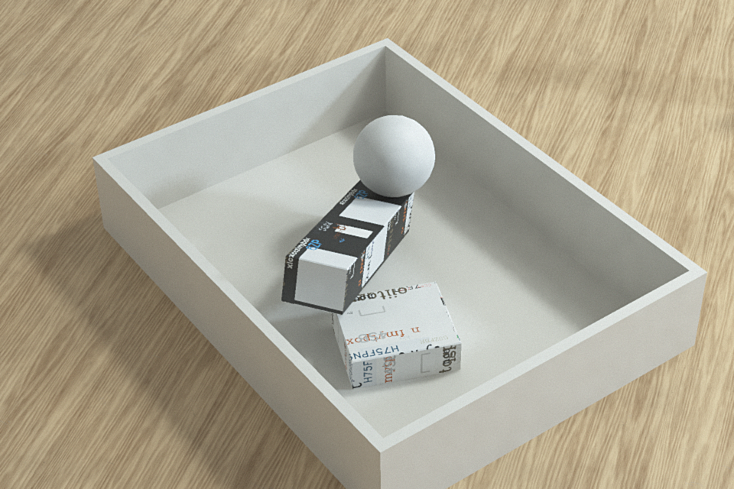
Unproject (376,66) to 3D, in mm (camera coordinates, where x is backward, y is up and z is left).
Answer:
(-1372, 161, -9)

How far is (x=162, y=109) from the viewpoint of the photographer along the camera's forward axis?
1.423m

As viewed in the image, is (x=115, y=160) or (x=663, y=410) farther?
(x=115, y=160)

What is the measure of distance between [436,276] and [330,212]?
0.106 metres

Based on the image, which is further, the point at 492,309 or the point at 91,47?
the point at 91,47

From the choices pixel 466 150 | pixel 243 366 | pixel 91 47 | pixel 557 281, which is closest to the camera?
pixel 243 366

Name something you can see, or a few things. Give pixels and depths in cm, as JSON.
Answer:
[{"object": "box", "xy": [397, 335], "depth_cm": 113.9}]

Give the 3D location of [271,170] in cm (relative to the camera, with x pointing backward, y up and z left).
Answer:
(-134.4, 6.5, 8.5)

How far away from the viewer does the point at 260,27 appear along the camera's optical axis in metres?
1.531

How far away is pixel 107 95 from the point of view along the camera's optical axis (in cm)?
144.2

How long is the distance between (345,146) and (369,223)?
200 mm

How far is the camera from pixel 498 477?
1073 mm

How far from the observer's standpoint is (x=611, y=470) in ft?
3.535

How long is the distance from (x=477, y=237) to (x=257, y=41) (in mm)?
370

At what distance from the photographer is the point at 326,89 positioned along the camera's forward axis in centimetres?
134.9

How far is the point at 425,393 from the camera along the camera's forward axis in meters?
1.133

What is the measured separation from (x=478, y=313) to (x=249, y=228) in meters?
0.216

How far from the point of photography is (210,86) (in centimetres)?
145.1
